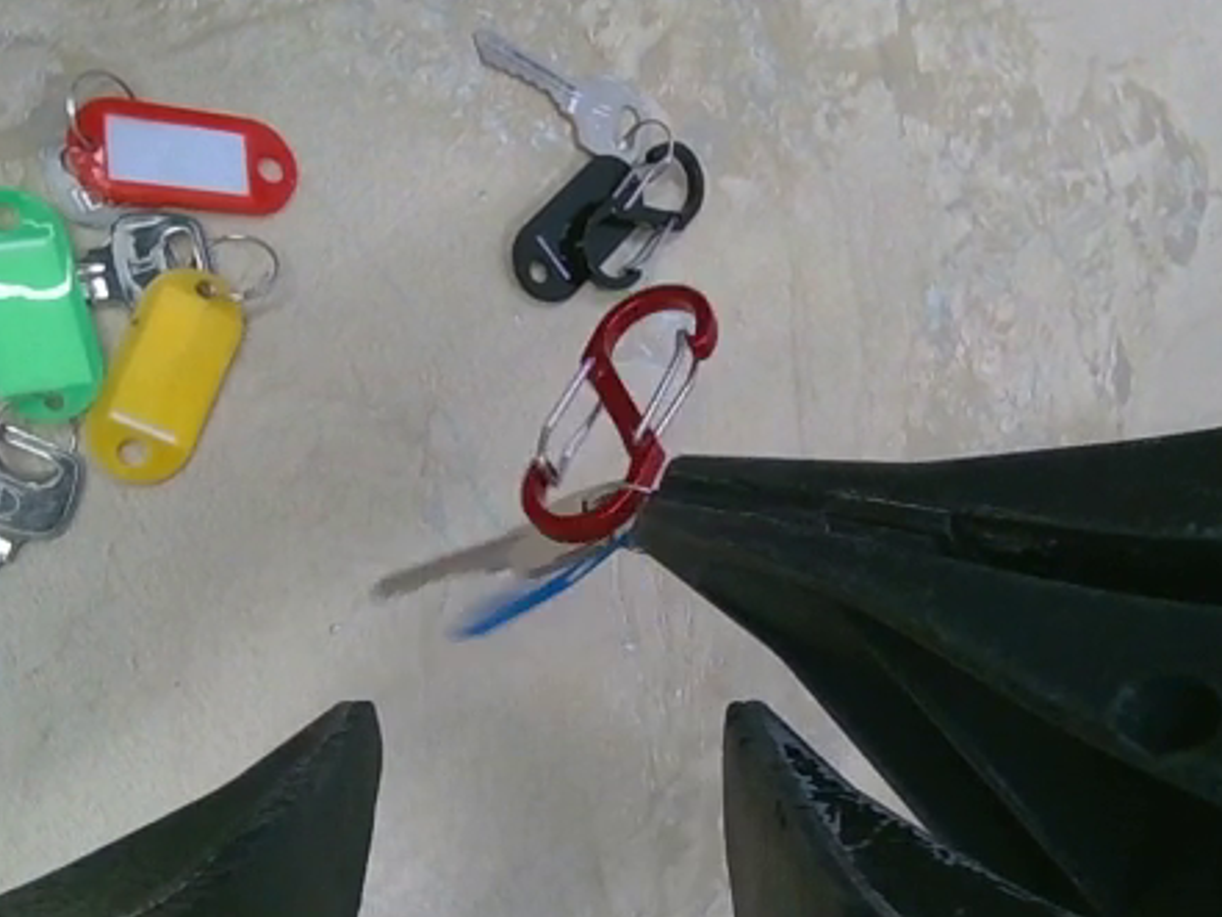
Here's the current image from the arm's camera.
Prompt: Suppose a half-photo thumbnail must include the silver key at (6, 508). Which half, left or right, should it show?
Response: left

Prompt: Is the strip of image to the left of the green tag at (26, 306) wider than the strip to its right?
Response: no

